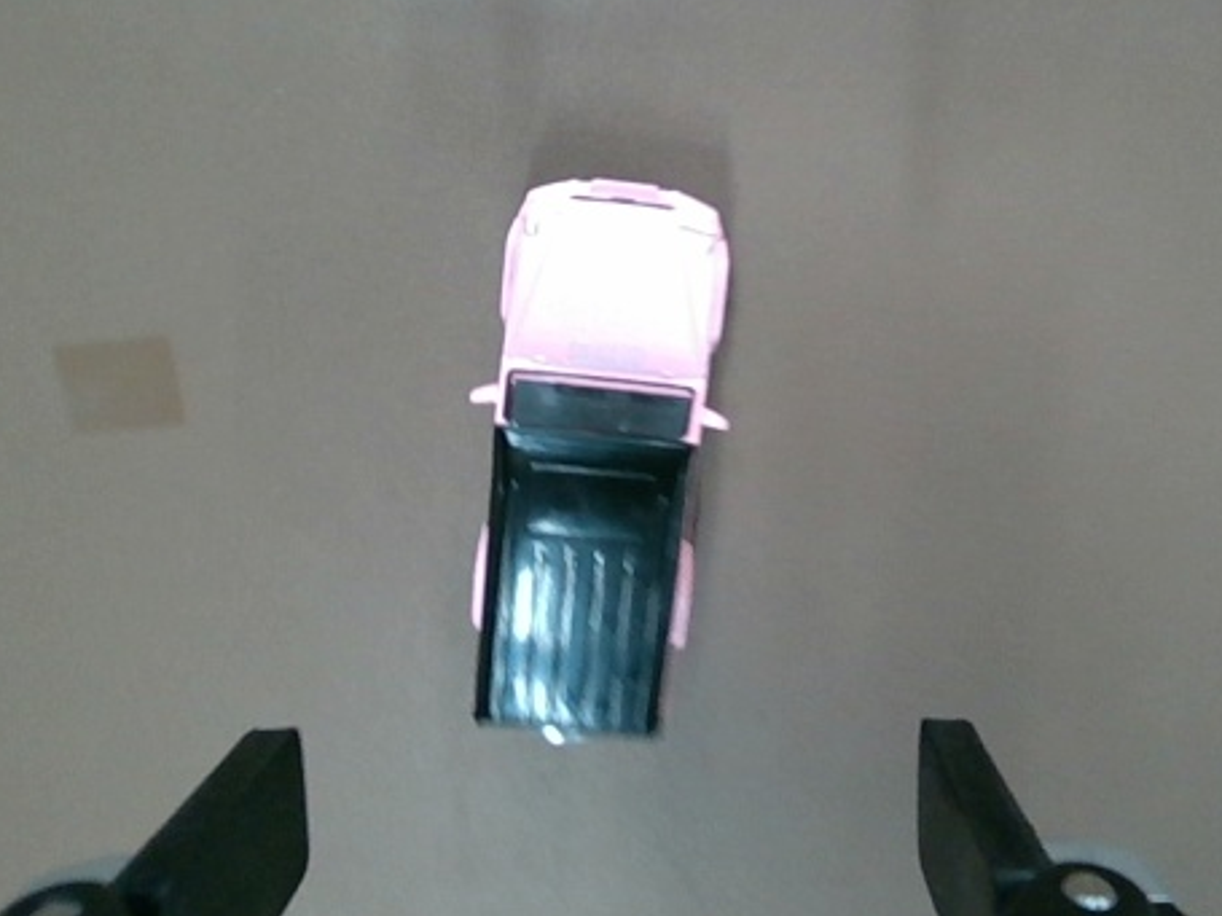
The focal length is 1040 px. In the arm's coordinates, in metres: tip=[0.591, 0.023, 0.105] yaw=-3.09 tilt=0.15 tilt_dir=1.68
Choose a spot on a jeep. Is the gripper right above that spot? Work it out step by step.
Jeep: pixel (597, 482)
Where the gripper would land: (632, 566)
Error right in the picture ≈ -0.007 m
Error up in the picture ≈ 0.020 m
Picture right, in the arm's axes = (cos(yaw), sin(yaw)) = (cos(-3.09), sin(-3.09)) = (-0.999, -0.052)
Picture up, in the arm's axes = (-sin(yaw), cos(yaw)) = (0.052, -0.999)
Move = error right × picture right + error up × picture up = -0.007 × (-0.999, -0.052) + 0.020 × (0.052, -0.999) = (0.008, -0.020) m
Target = tip + move = (0.591, 0.023) + (0.008, -0.020) = (0.599, 0.003) m
Distance to move = √(0.008² + (-0.020)²) = 0.022 m
Lined up (within 0.02 m)? 0.022 ≥ 0.02, so no
